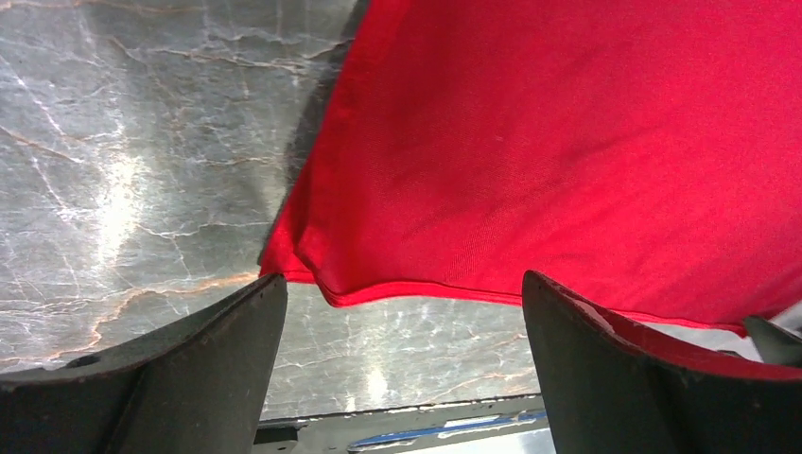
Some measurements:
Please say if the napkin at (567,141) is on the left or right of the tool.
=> Right.
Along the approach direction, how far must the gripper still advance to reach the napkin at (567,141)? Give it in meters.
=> 0.033 meters.
